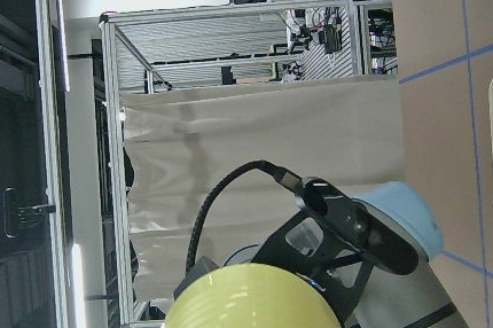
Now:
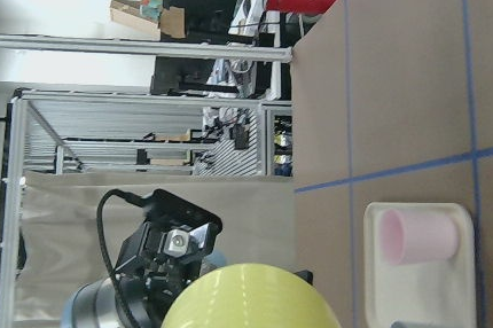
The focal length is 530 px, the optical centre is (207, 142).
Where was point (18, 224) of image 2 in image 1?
[122, 145]
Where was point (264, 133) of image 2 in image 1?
[357, 32]
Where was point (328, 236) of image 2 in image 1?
[443, 122]
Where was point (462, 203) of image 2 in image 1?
out of view
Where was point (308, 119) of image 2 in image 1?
out of view
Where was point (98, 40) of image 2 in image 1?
out of view
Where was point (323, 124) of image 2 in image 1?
[431, 1]
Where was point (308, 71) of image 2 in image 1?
out of view
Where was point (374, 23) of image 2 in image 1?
out of view
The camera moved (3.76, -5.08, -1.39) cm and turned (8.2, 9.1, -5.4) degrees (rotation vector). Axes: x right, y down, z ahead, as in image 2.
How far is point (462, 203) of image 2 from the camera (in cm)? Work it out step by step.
Same point in image 1: out of view, so can't triangulate
Depth by eye ~ 69.8 cm
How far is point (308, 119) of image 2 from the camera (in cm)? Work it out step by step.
Same point in image 1: out of view, so can't triangulate
Depth by eye ~ 135.6 cm
